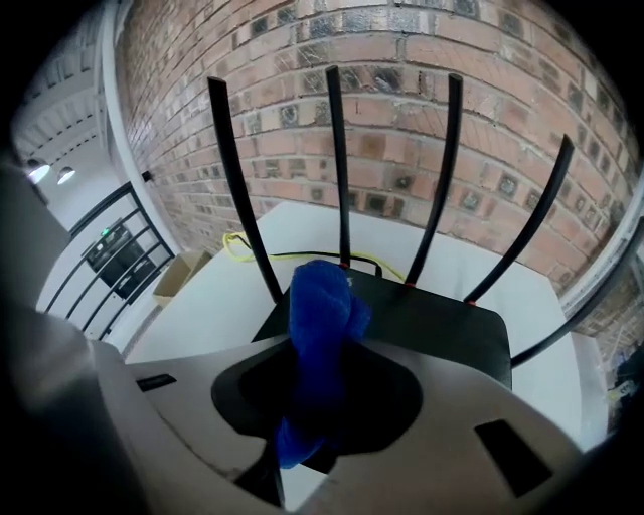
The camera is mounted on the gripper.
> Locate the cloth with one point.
[320, 312]
